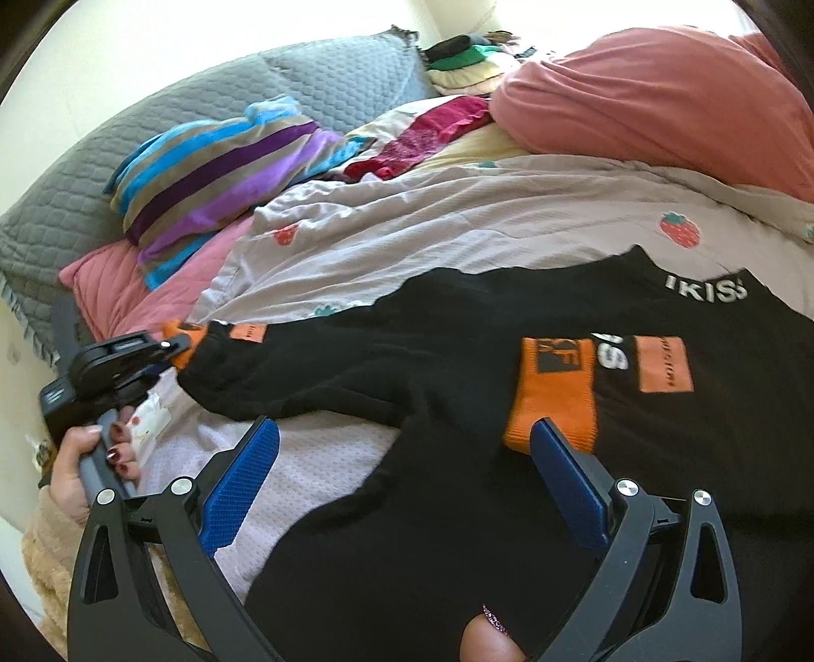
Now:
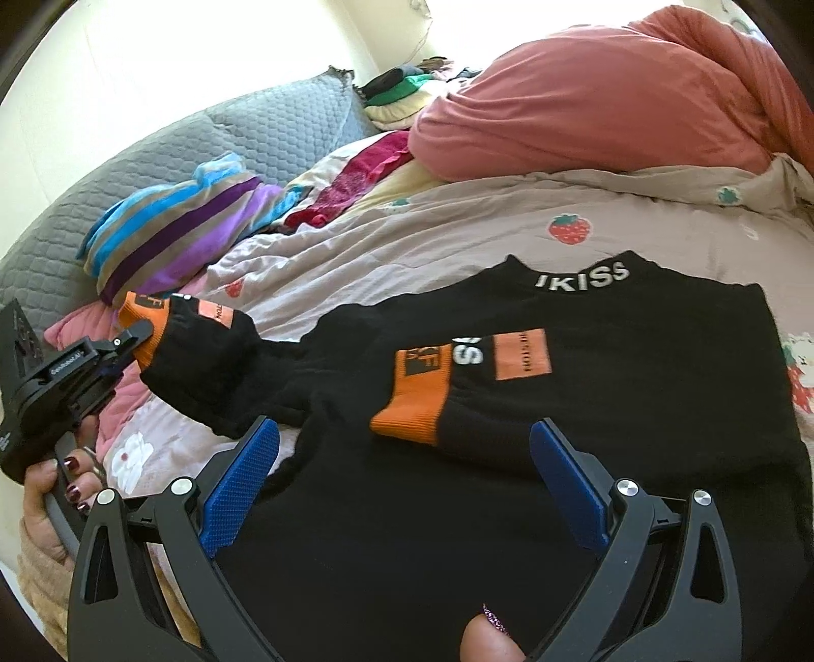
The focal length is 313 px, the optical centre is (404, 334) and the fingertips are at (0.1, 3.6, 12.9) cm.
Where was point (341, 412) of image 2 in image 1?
[449, 411]
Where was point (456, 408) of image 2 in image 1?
[609, 424]
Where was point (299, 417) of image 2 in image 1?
[385, 412]
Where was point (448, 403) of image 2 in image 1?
[600, 417]
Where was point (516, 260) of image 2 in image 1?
[643, 253]
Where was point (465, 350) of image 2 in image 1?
[610, 351]
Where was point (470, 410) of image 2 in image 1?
[623, 428]
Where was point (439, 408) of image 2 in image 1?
[593, 424]
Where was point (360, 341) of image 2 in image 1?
[469, 319]
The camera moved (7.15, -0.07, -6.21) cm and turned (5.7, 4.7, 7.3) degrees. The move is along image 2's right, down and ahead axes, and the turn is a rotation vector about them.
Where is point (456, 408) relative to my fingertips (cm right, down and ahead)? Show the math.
Match in image 1: (609, 424)
Lens distortion: too large to triangulate
Estimated depth ≈ 20.2 cm
Right of the camera ≈ 3.5 cm
Down from the camera ≈ 4.9 cm
Offset = (right, down, depth) - fingertips = (3.5, 4.9, 20.2) - (0.1, 3.6, 12.9) = (3.4, 1.3, 7.3) cm
Between the fingers? no
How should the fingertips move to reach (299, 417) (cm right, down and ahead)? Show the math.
Match in image 1: (385, 412)
Lens distortion: too large to triangulate
Estimated depth ≈ 25.2 cm
Right of the camera ≈ -9.0 cm
Down from the camera ≈ 7.2 cm
Offset = (right, down, depth) - fingertips = (-9.0, 7.2, 25.2) - (0.1, 3.6, 12.9) = (-9.1, 3.6, 12.3) cm
Between the fingers? no
